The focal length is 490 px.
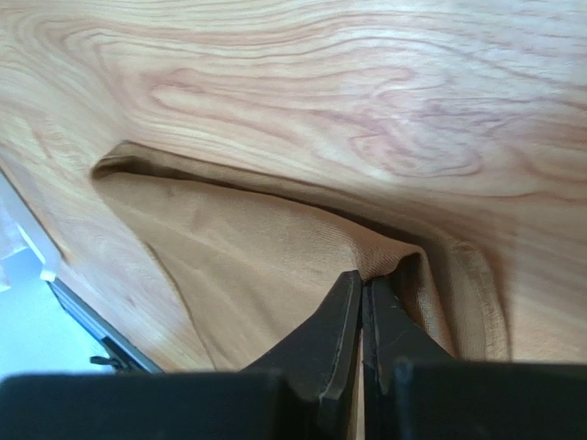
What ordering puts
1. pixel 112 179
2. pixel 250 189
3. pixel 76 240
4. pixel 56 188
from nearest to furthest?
pixel 250 189, pixel 112 179, pixel 56 188, pixel 76 240

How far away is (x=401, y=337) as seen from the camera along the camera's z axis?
0.089 metres

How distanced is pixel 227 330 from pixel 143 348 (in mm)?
318

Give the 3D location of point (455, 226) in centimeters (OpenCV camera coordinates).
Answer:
(4.8, 0.2, 14.0)

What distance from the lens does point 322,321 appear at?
0.100 meters

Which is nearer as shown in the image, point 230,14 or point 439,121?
point 439,121

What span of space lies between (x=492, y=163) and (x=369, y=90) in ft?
0.136

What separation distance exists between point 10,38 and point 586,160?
0.369 meters

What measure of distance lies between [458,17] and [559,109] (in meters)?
0.031

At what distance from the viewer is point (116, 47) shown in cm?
24.4

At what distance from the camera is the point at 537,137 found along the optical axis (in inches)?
4.23

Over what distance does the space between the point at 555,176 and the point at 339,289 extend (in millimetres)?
59

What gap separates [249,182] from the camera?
217 mm

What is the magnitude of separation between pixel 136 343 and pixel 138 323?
0.284ft

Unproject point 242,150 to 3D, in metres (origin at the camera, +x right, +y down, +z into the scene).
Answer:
(-0.020, -0.029, 0.208)

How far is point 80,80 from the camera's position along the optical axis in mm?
299

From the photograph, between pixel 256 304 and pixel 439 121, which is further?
pixel 256 304

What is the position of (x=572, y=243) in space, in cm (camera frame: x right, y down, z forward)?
(6.9, 0.6, 11.4)

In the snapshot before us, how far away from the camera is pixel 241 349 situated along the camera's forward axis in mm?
323

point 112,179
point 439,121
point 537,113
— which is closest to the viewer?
point 537,113

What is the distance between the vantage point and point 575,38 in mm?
91

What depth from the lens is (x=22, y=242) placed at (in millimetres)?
595

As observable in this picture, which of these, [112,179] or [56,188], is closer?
[112,179]
